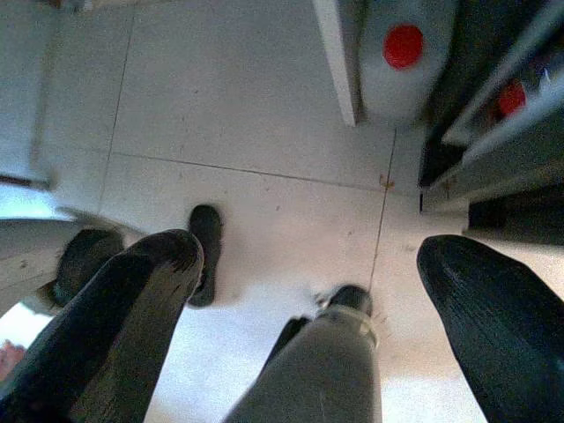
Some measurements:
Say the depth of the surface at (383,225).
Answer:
Its depth is about 0.595 metres.
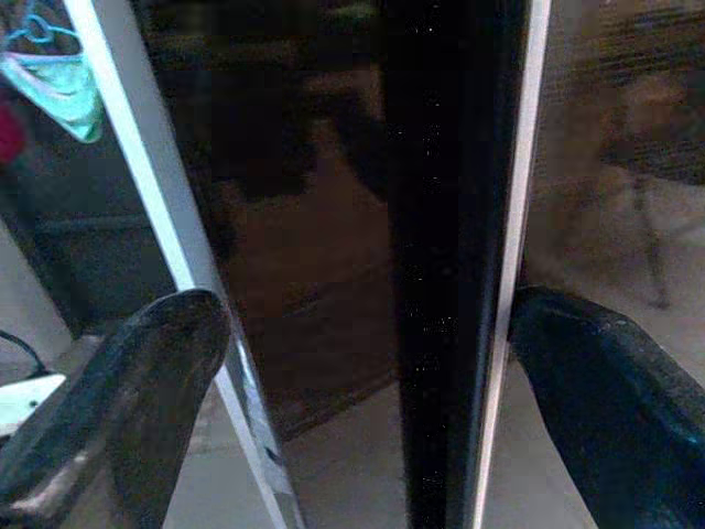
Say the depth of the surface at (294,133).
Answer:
Its depth is about 0.083 metres.
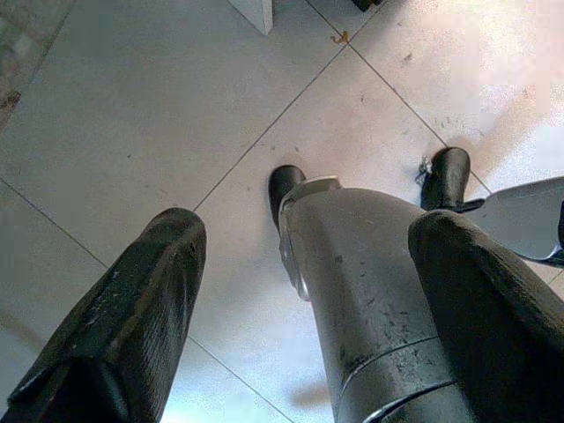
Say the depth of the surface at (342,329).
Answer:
Its depth is about 0.118 metres.
